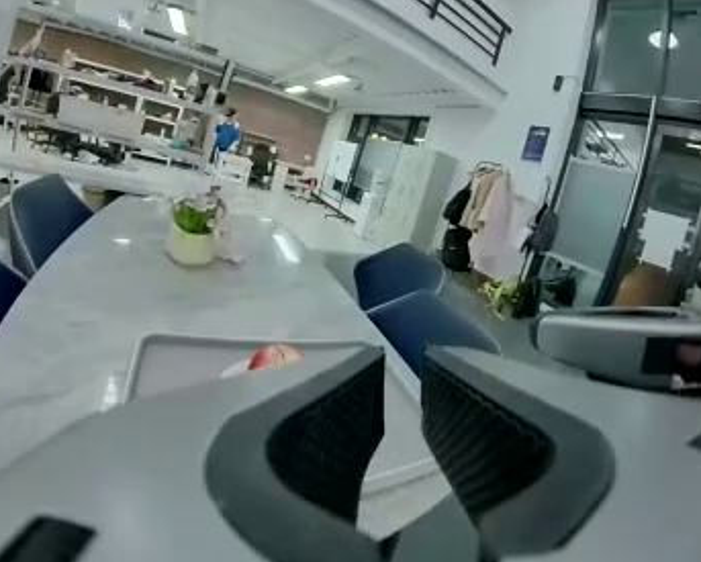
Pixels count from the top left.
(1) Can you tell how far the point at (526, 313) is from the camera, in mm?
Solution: Approx. 3094 mm.
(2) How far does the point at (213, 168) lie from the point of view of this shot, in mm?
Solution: Approx. 5020 mm.
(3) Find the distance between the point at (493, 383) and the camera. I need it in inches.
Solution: Approx. 3.3 in.
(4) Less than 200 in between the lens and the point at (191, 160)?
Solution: Yes.
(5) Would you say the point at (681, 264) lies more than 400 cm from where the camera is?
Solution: No.
